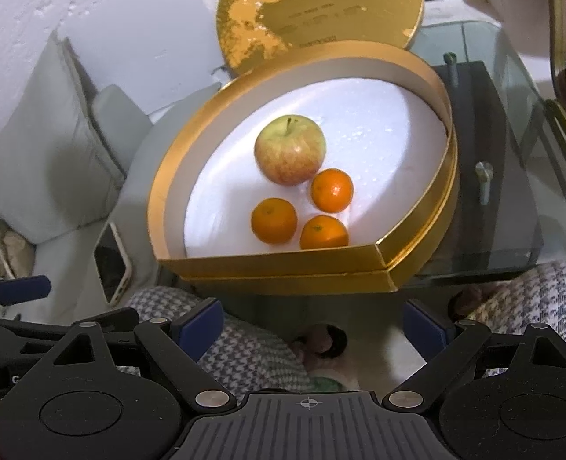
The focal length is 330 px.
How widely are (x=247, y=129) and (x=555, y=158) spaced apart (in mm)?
423

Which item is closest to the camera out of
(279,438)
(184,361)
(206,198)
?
(279,438)

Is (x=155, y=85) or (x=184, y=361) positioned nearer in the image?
(x=184, y=361)

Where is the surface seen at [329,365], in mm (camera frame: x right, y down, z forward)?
(87, 263, 593)

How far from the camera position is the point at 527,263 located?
0.902 feet

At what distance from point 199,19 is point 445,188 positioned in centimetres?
53.8

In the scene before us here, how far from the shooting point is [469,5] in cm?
47.0

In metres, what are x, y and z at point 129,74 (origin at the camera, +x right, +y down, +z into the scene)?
(-0.345, -0.341, 0.612)

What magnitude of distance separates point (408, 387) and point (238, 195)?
352 mm

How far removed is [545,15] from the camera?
0.341 metres

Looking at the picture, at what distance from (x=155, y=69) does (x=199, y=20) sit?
15.2cm

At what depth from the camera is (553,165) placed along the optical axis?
1.009ft

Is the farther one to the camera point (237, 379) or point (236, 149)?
point (236, 149)

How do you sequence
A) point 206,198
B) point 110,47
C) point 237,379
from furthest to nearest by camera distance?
point 110,47 > point 206,198 > point 237,379

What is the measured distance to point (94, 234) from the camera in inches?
28.88

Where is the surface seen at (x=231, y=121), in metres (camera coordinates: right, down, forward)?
(-0.076, -0.156, 0.451)

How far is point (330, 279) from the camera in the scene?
26.6 cm

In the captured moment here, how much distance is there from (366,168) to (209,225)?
193 millimetres

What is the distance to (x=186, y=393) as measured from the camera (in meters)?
0.062

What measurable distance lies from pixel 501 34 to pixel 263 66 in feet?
1.473

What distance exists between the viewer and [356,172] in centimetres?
34.4

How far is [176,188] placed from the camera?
0.413 metres

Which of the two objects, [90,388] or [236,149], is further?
[236,149]
